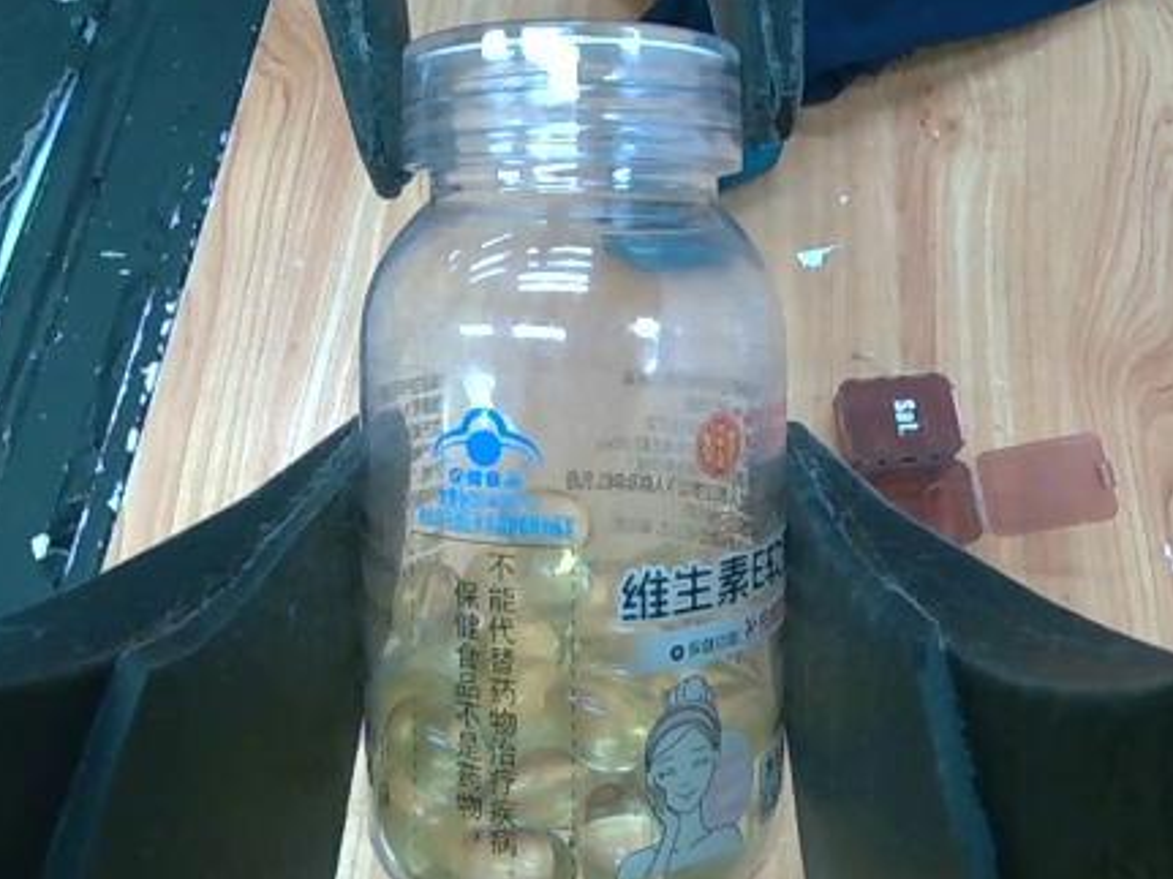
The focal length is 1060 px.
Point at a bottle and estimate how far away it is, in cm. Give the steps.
Location: (575, 330)
Endpoints: (368, 480), (782, 480)
Size in the image = 782 - 368 = 414 px
True size ≈ 4.5 cm
Distance from the camera = focal length * true size / size in the image = 1060 * 4.5 / 414 = 11.5 cm
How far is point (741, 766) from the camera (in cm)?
11.1
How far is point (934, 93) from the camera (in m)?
0.429
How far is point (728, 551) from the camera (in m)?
0.110
